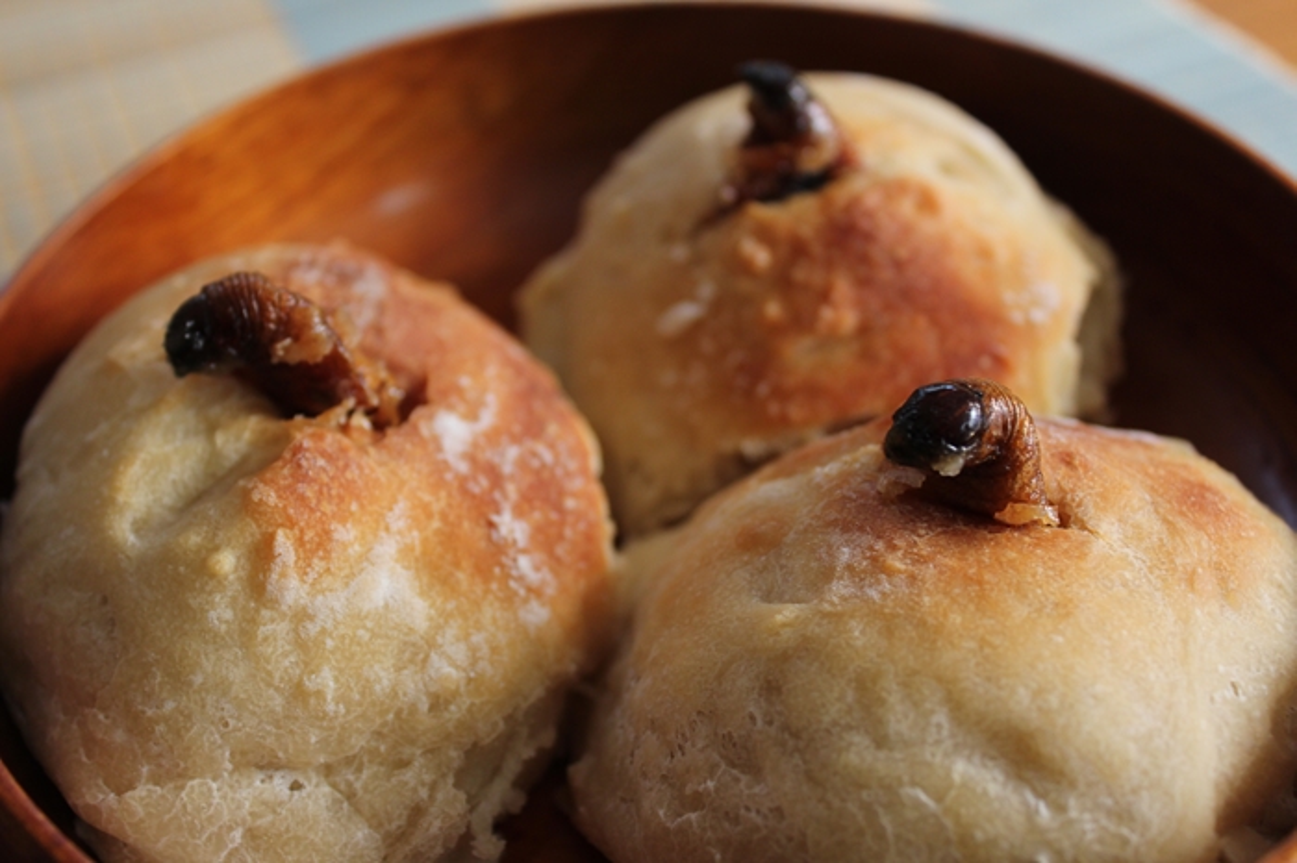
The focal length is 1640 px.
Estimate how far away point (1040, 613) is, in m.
0.158
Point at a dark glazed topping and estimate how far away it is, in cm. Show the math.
Pixel: (277, 349)
Endpoints: (180, 308), (399, 402)
Size in the image = sqrt((399 - 180)^2 + (402 - 308)^2) = 238 px
Physical size ≈ 2.6 cm
Depth = focal length * physical size / size in the image = 1640 * 2.6 / 238 = 17.9 cm
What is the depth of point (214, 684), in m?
0.169
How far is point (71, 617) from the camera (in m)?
0.174
